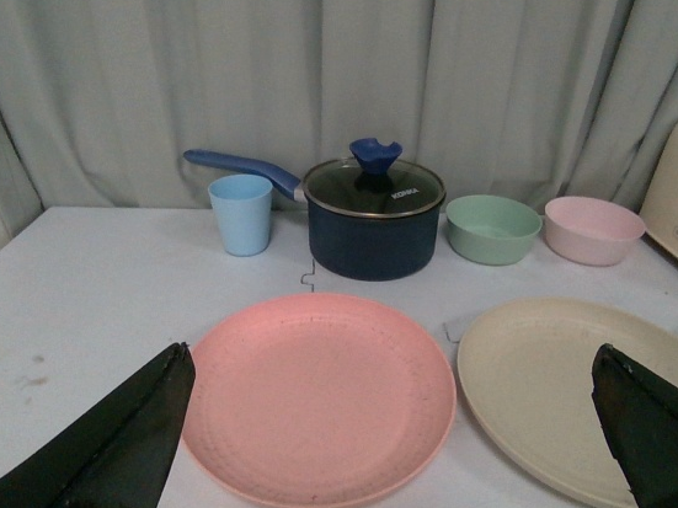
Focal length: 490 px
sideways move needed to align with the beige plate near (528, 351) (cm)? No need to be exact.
17 centimeters right.
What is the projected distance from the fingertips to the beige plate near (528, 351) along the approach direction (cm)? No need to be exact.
~27 centimeters.
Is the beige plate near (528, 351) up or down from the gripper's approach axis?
Down.
